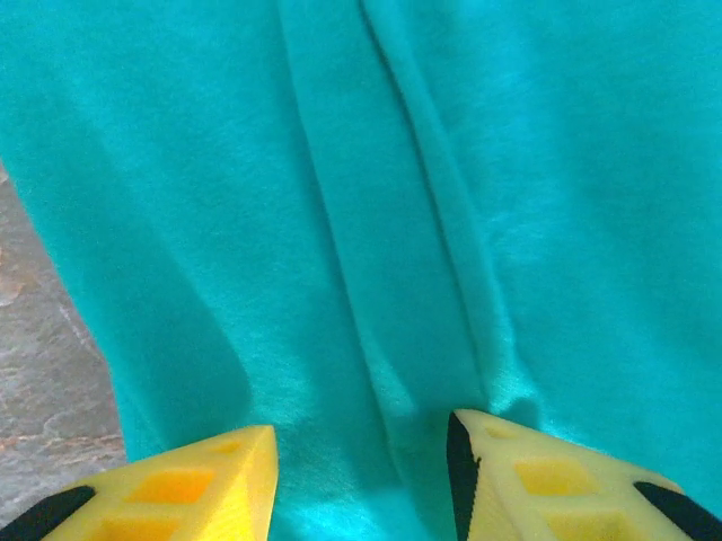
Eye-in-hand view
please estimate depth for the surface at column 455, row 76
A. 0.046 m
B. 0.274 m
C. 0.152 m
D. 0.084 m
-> D.
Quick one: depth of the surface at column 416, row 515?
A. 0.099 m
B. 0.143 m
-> A.
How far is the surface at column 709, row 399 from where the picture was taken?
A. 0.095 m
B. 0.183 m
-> A.
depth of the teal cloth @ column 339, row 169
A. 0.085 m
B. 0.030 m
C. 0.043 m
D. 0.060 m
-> A.
